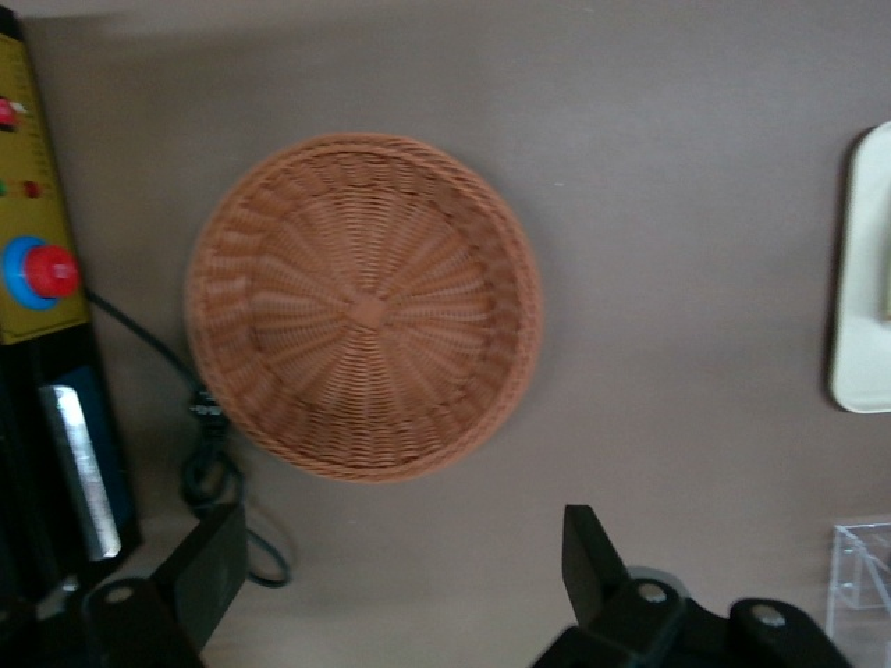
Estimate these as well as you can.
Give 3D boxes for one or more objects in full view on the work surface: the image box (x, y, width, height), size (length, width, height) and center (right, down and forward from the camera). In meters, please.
- brown wicker basket: [187, 134, 355, 348]; [0.283, 0.282, 0.057]; [-0.067, -0.017, 0.474] m

